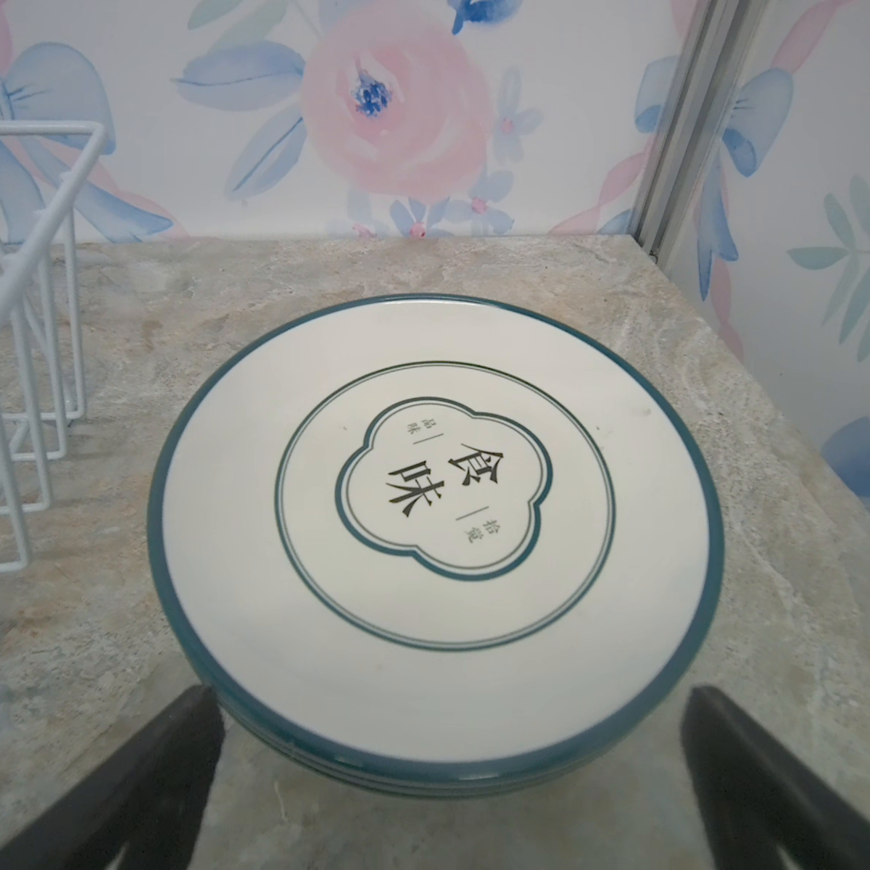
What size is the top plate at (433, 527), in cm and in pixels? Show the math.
Actual size ≈ 18.1 cm
Edges: (150, 545), (722, 545)
Size in pixels = 722 − 150 = 572 px
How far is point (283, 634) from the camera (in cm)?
14.4
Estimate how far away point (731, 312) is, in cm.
39.6
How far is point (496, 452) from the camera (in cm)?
20.8
